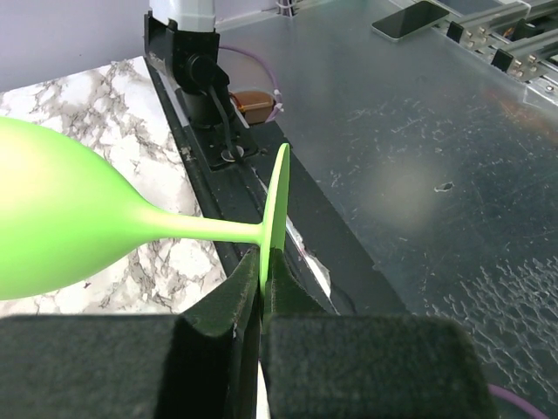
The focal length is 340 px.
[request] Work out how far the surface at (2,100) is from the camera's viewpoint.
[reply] I'd say 57.8 cm.
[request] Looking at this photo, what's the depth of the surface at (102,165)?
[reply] It's 14.2 cm away.
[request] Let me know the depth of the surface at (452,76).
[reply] Approximately 55.4 cm.
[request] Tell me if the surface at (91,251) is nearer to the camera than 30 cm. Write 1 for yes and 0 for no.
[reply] 1
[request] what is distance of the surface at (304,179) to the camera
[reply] Roughly 43.3 cm.
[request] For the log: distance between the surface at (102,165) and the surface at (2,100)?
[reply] That's roughly 61.8 cm.
